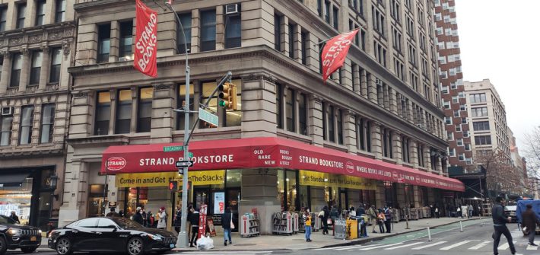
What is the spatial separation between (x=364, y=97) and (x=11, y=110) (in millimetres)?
27280

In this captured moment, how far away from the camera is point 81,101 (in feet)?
88.4

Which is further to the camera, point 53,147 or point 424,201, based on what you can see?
point 424,201

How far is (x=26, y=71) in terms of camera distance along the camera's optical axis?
3034cm

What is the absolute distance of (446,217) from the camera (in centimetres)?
5225

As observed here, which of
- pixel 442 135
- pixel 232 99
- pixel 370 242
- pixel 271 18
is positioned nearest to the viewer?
pixel 232 99

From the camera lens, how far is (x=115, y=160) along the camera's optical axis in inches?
930

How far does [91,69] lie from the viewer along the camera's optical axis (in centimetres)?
2680

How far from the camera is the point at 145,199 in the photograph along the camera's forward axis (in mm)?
25484

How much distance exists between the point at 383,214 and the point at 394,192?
16545 mm

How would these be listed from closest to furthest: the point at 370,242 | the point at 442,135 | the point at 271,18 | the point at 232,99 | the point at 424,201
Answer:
1. the point at 232,99
2. the point at 370,242
3. the point at 271,18
4. the point at 424,201
5. the point at 442,135

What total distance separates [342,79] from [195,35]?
43.6ft

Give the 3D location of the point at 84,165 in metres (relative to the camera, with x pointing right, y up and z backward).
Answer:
(-11.67, -2.40, -26.25)

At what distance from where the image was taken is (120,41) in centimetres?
2756

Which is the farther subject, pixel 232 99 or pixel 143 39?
pixel 143 39

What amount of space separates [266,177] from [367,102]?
53.7ft

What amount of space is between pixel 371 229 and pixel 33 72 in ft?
88.5

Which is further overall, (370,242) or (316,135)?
(316,135)

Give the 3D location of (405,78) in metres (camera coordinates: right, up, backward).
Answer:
(15.54, 5.69, -47.97)

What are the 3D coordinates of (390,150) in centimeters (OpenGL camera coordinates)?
(1215, -230, -4200)

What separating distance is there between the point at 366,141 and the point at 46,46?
2630 centimetres

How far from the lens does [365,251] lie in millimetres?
15234

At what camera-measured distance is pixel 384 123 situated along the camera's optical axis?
3981 cm
